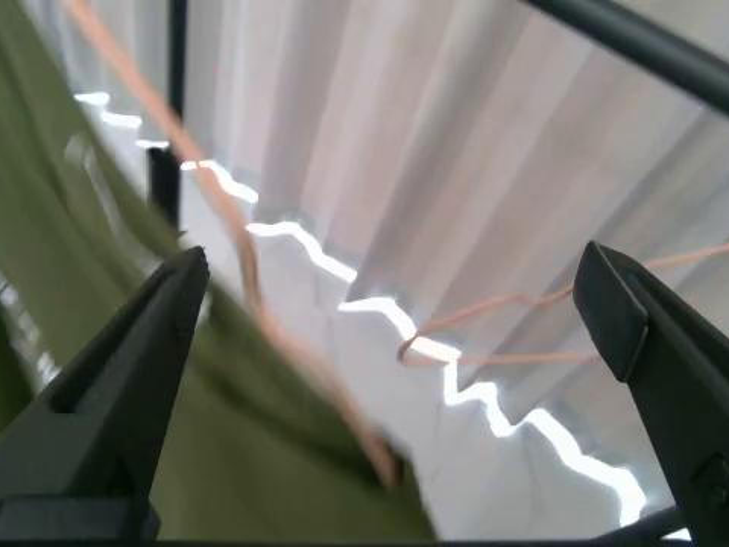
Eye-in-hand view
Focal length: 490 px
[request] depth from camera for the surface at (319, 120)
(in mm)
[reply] 1335 millimetres
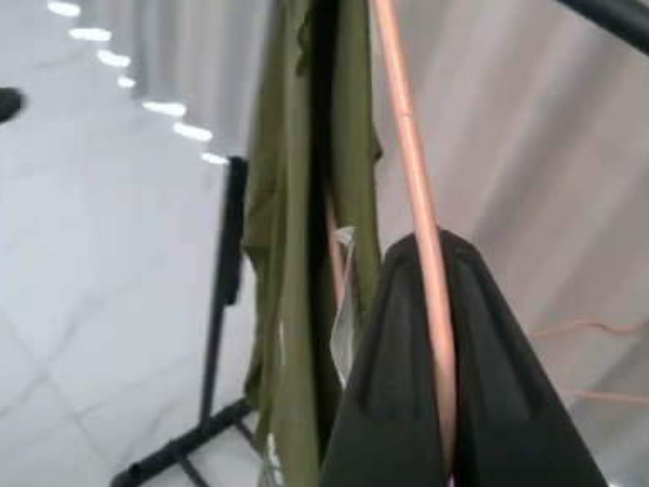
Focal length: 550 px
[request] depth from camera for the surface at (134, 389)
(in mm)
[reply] 1215 millimetres
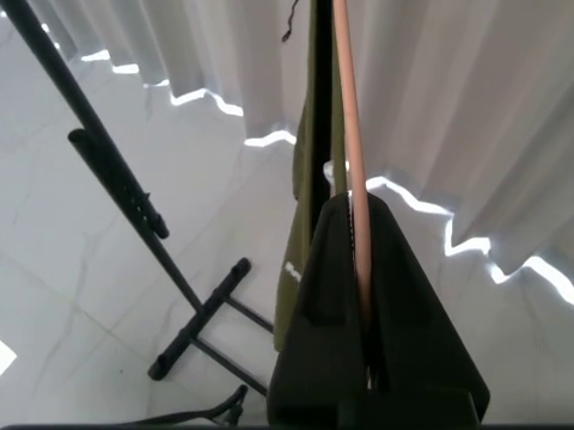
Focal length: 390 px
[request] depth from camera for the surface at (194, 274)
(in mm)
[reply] 1188 millimetres
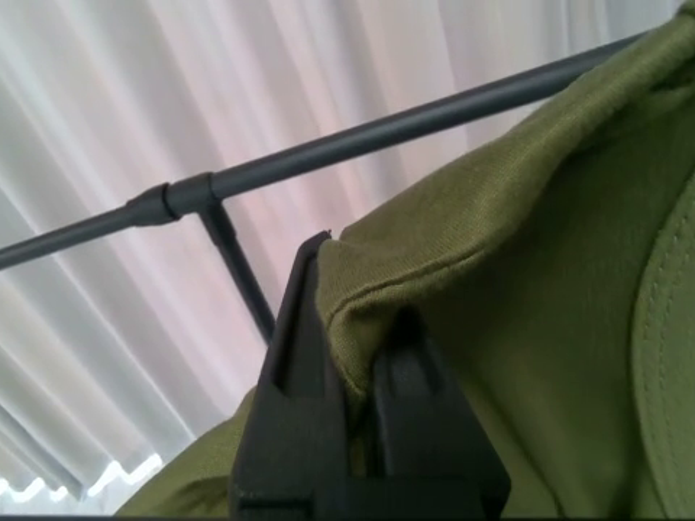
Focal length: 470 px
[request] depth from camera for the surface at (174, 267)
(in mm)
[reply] 1165 millimetres
